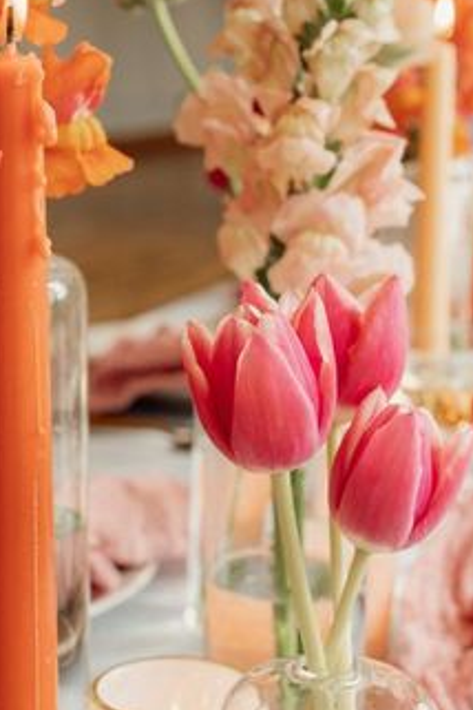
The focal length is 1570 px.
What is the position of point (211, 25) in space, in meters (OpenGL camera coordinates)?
(-0.29, 3.71, -17.64)

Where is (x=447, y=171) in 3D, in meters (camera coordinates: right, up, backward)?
(0.15, 0.13, -1.07)

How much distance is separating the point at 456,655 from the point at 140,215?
9.41m

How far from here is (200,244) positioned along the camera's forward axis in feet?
28.5

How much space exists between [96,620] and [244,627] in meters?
0.19

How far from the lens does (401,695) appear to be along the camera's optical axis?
22.1 inches

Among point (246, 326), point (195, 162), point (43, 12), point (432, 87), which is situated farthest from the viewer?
point (195, 162)

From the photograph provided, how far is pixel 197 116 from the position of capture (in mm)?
755

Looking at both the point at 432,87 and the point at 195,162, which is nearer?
the point at 432,87

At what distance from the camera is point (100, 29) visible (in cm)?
1604

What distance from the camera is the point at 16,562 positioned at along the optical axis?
51cm

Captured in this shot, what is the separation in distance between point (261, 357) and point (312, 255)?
0.23 metres

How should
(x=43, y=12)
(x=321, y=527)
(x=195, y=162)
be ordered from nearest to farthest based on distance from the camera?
(x=43, y=12) → (x=321, y=527) → (x=195, y=162)

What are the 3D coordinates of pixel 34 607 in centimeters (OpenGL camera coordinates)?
(-7, -8, -51)

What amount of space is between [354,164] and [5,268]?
0.84 feet

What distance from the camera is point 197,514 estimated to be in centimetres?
104

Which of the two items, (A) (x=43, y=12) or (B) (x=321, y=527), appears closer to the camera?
(A) (x=43, y=12)

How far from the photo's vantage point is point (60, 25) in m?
0.64

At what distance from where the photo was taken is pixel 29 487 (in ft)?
1.66

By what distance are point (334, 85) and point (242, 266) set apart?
0.10 meters

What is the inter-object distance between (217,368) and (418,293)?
62cm

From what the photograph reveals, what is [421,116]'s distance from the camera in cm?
113

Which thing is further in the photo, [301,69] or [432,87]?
[432,87]
